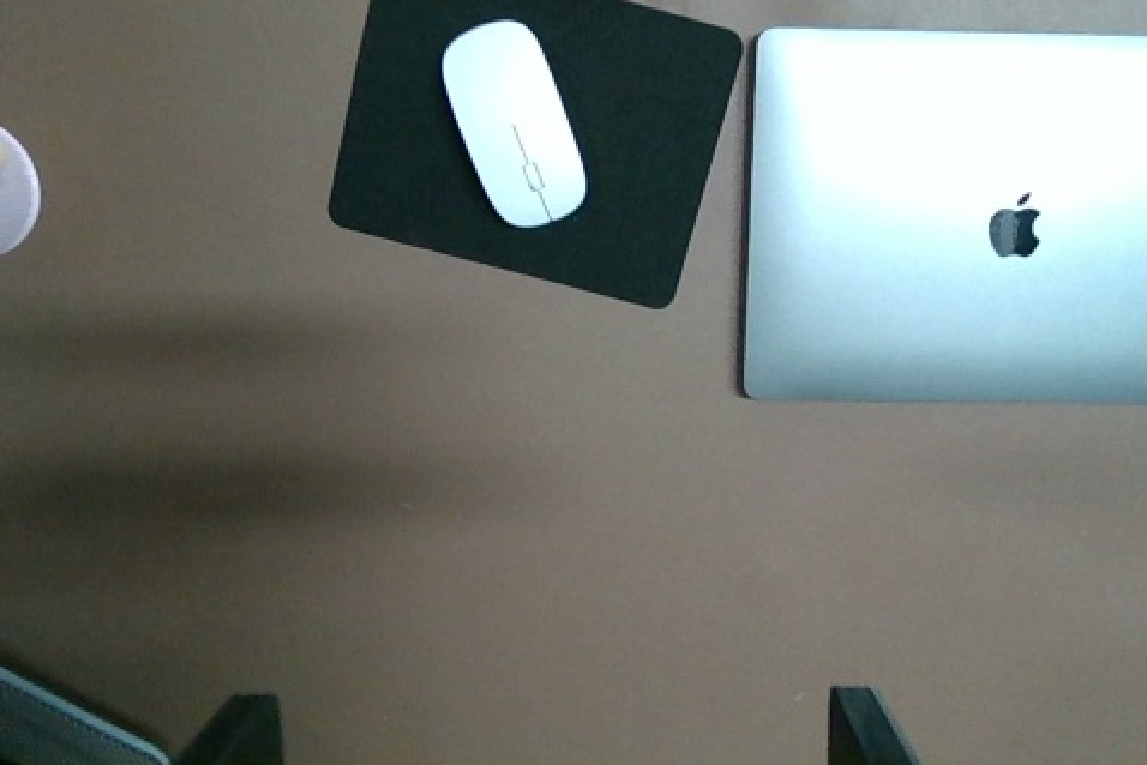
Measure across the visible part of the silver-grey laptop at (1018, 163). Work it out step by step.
Real size ≈ 21.0 cm
Opposite edges: (1013, 402), (1021, 35)
Size in the image = √((1021 - 1013)² + (402 - 35)²) = 367 px
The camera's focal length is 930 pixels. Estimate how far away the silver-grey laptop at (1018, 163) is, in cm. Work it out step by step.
Distance from the camera = focal length · real size / size in the image = 930 · 21.0 / 367 = 53.2 cm
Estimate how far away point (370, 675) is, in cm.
59.3
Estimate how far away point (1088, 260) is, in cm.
53.7
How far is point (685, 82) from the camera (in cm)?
52.0
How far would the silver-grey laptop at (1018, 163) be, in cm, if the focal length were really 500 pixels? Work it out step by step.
Distance from the camera = focal length · real size / size in the image = 500 · 21.0 / 367 = 28.6 cm
